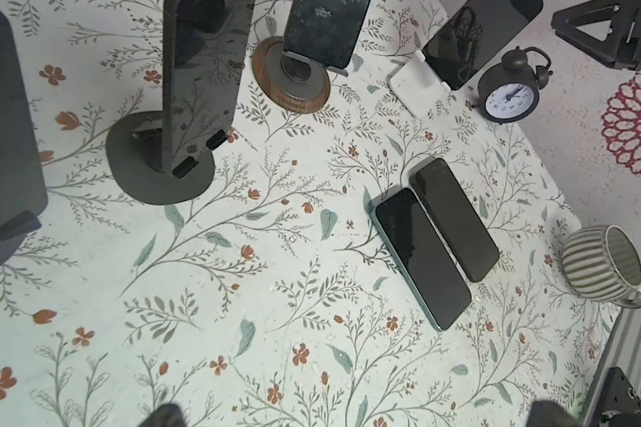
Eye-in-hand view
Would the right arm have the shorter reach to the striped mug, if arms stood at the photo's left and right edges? Yes.
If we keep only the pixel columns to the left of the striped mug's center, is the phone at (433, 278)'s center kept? Yes.
